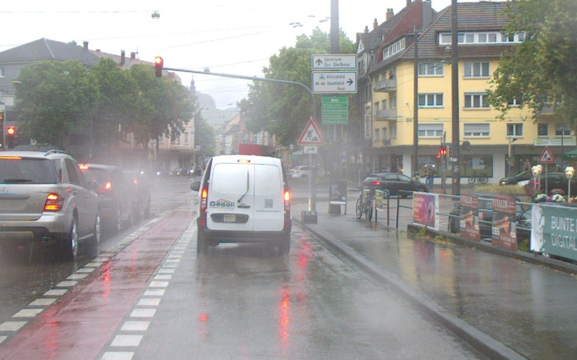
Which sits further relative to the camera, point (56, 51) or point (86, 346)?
point (56, 51)

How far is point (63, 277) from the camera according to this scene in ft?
44.0

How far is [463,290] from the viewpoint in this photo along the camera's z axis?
10.3 metres

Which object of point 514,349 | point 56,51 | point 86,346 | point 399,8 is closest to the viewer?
point 514,349

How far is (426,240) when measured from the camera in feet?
63.6

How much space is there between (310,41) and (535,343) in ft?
85.4

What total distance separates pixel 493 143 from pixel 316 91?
48.0m

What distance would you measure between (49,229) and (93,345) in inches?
245

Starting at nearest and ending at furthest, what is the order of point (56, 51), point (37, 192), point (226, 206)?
point (37, 192) < point (226, 206) < point (56, 51)

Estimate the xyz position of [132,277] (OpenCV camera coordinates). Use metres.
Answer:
(-2.22, 1.33, 11.94)

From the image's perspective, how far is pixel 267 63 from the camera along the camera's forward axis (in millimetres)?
32379

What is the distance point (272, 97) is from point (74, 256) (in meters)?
19.6

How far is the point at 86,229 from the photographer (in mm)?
13476

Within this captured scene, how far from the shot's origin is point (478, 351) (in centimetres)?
724

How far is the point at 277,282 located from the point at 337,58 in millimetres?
18703

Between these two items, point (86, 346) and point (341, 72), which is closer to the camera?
point (86, 346)

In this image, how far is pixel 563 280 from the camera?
485 inches

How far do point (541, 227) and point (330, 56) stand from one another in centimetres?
2006

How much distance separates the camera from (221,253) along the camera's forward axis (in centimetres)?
1474

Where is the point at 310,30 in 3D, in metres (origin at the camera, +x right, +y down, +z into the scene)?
(0.86, -5.52, 32.12)

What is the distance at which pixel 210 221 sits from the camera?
14.6 meters

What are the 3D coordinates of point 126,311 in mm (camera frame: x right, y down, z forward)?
(-1792, 1392, 9256)

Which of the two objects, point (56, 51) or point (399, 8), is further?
point (56, 51)
